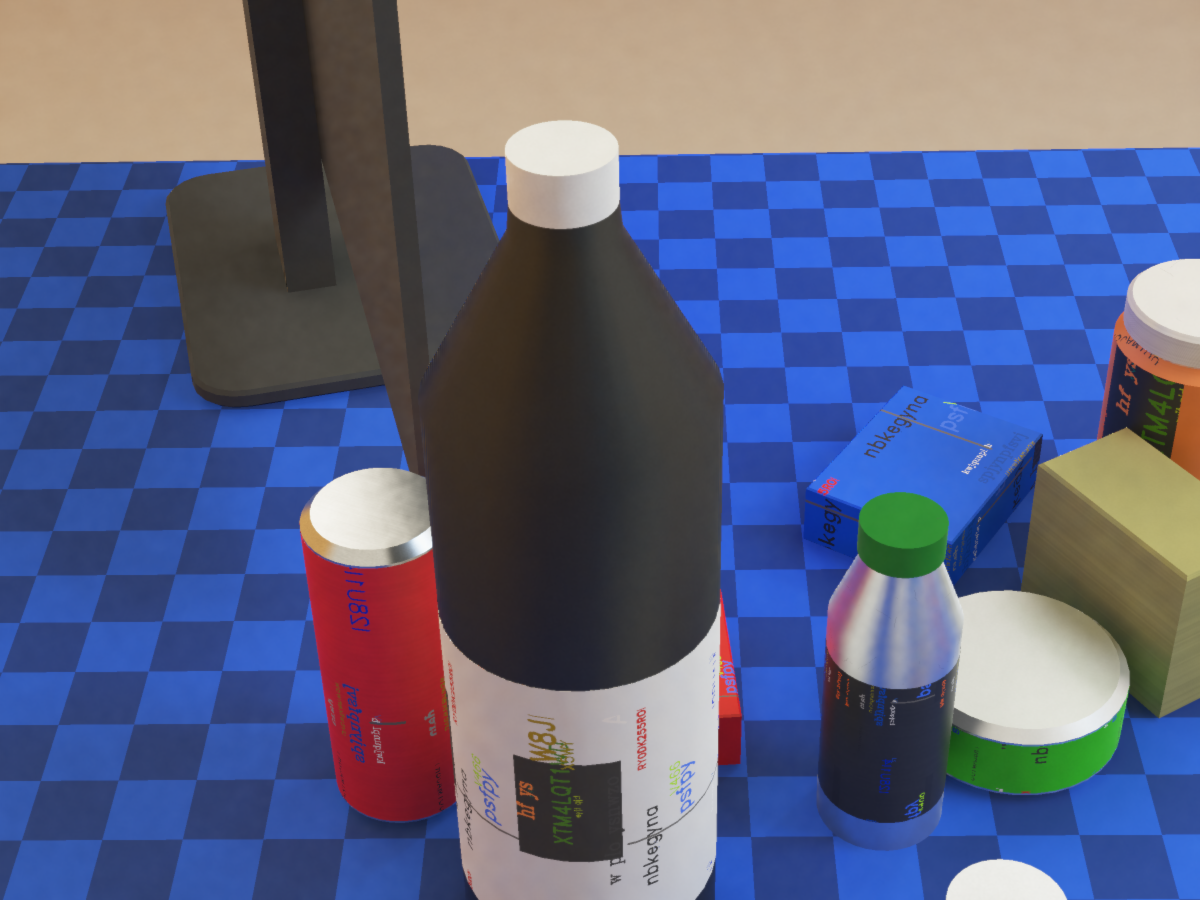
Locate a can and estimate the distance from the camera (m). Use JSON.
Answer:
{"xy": [1034, 695], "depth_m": 0.757}

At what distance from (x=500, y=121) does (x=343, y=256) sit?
190.9 centimetres

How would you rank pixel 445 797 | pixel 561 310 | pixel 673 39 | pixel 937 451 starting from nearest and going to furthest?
1. pixel 561 310
2. pixel 445 797
3. pixel 937 451
4. pixel 673 39

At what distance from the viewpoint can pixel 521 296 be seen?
541 millimetres

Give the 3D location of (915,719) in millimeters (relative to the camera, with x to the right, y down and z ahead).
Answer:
(110, 94, 704)

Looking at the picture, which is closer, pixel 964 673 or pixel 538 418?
pixel 538 418

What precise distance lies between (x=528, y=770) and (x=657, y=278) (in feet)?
0.53

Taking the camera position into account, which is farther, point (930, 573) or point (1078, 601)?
point (1078, 601)

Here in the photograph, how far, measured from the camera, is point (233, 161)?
116.8 centimetres

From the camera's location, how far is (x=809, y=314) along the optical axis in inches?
40.46

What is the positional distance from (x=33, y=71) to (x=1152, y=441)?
8.504ft

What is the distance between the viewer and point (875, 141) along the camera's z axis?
9.392ft

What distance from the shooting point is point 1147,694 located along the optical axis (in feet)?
2.60

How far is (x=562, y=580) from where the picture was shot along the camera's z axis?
567mm

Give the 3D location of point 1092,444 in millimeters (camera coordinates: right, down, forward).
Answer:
(199, -2, 815)

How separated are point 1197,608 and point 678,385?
0.30 metres

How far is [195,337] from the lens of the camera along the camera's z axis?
100.6cm

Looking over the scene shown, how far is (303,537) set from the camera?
0.69 metres
